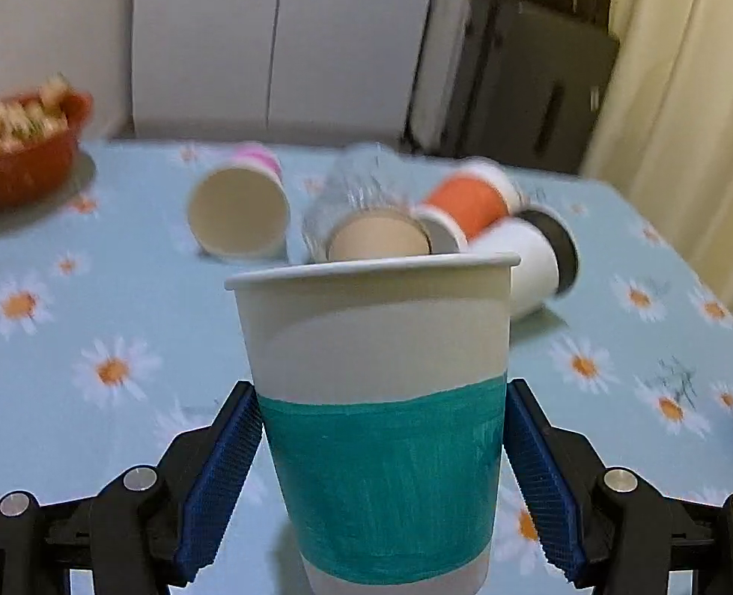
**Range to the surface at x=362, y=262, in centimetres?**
8.4 cm

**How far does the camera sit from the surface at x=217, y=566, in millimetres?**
169 mm

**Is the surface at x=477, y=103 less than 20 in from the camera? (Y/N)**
N

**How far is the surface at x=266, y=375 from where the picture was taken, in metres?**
0.098 m

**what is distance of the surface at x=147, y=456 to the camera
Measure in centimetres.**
20.4 cm

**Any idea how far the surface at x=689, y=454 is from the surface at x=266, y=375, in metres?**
0.291 m

